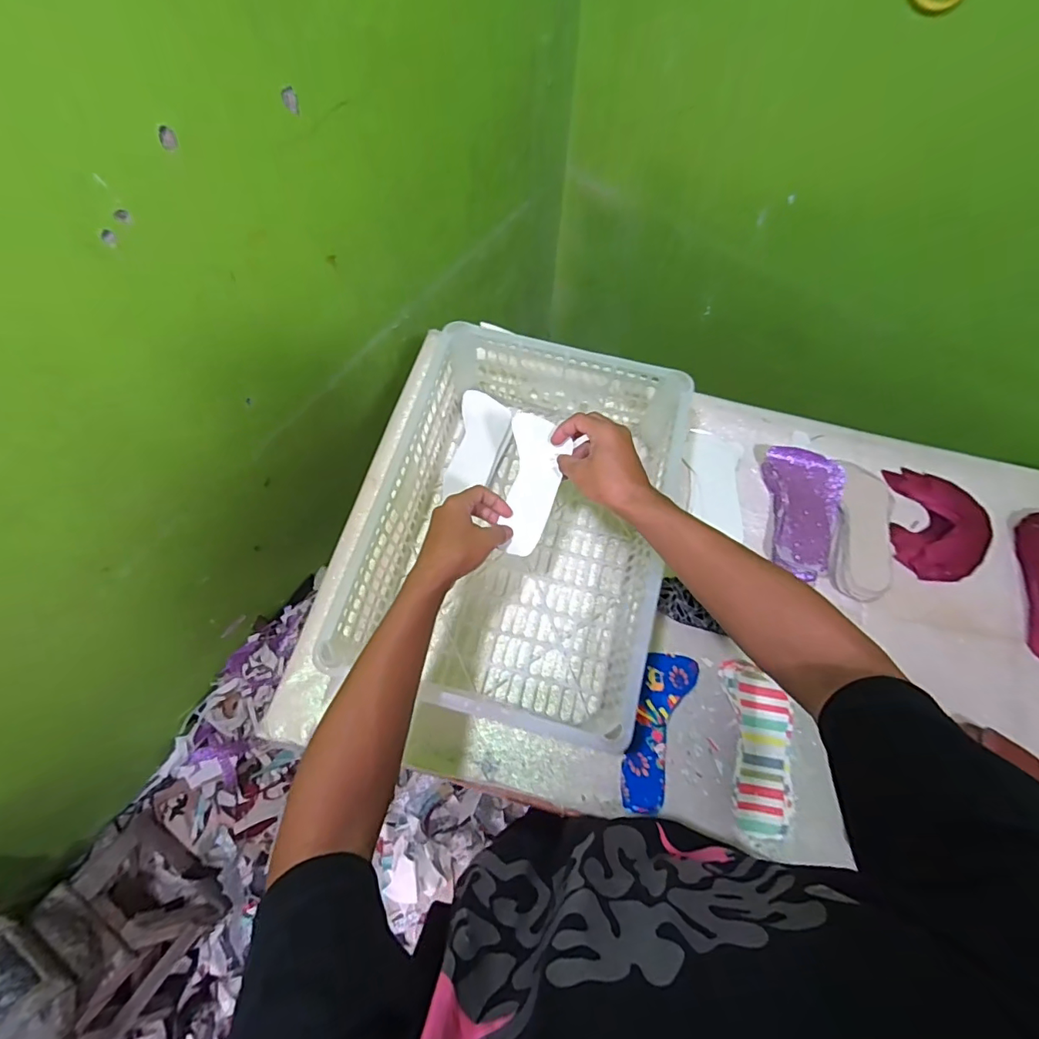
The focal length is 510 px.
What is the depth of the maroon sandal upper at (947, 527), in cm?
69.1
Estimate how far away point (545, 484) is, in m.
0.564
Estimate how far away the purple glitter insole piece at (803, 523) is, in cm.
68.5
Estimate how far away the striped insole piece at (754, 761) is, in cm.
58.6
